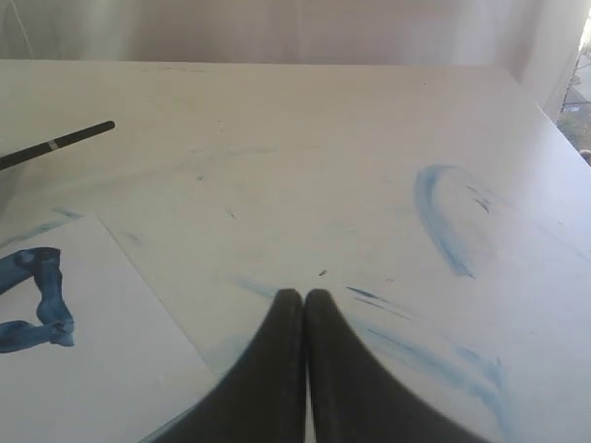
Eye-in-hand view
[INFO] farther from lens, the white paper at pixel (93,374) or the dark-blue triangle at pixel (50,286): dark-blue triangle
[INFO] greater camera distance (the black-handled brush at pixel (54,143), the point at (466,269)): black-handled brush at pixel (54,143)
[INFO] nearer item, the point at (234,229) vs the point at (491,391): point at (491,391)
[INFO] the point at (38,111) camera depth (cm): 56.8
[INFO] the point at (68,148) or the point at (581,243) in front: point at (581,243)
